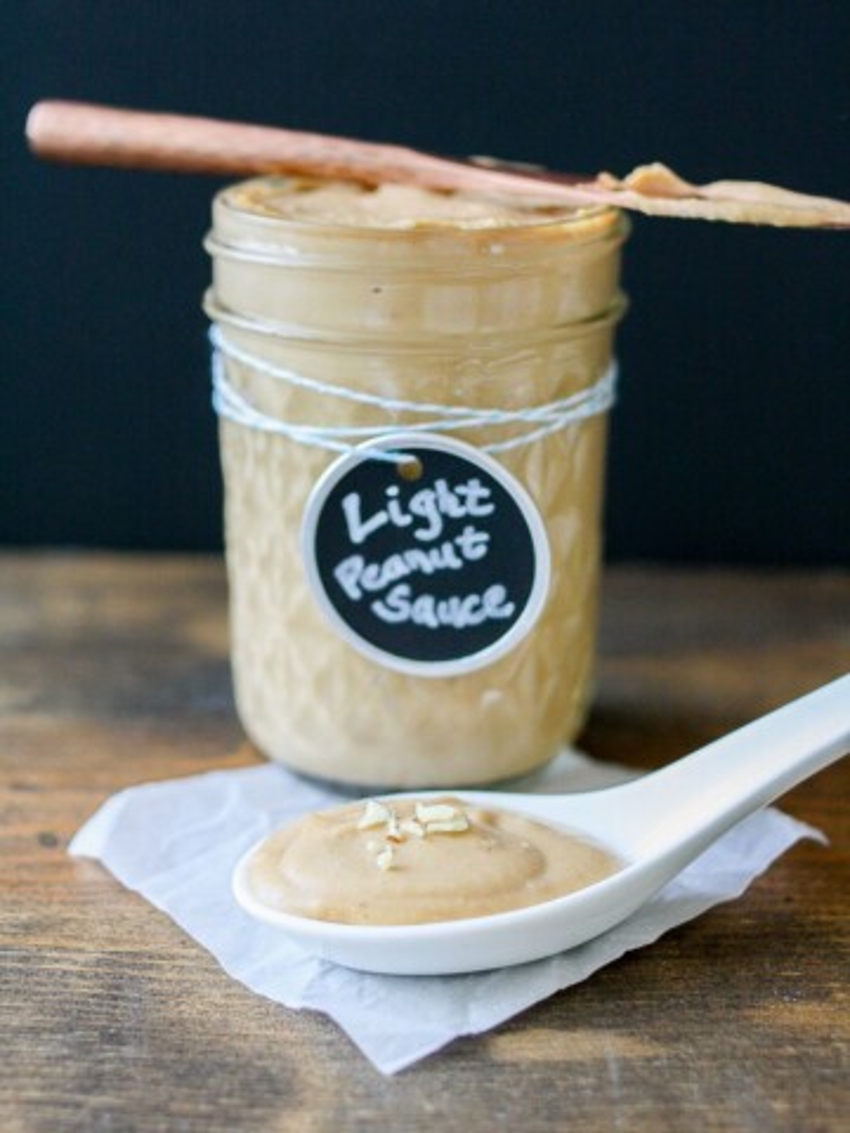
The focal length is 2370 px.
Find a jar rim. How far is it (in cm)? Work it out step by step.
Location: (412, 345)
Edges: (208, 317), (615, 322)
Size in pixels = sqrt((615 - 208)**2 + (322 - 317)**2) = 407 px
Real size ~ 6.7 cm
Depth = focal length * real size / size in pixels = 2370 * 6.7 / 407 = 39.0 cm
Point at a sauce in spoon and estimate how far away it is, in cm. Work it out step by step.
Location: (421, 865)
Edges: (246, 869), (615, 860)
Size in pixels = sqrt((615 - 246)**2 + (869 - 860)**2) = 369 px
Real size ~ 5.7 cm
Depth = focal length * real size / size in pixels = 2370 * 5.7 / 369 = 36.6 cm
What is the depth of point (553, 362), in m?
0.398
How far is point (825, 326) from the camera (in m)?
0.511
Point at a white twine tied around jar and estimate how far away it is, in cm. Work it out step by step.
Location: (433, 411)
Edges: (216, 397), (603, 411)
Size in pixels = sqrt((603 - 216)**2 + (411 - 397)**2) = 387 px
Real size ~ 6.6 cm
Depth = focal length * real size / size in pixels = 2370 * 6.6 / 387 = 40.4 cm
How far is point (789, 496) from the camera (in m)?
0.527
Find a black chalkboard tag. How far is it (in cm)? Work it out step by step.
Location: (426, 555)
Edges: (324, 475), (527, 631)
Size in pixels = sqrt((527 - 324)**2 + (631 - 475)**2) = 256 px
Real size ~ 4.3 cm
Depth = focal length * real size / size in pixels = 2370 * 4.3 / 256 = 39.8 cm
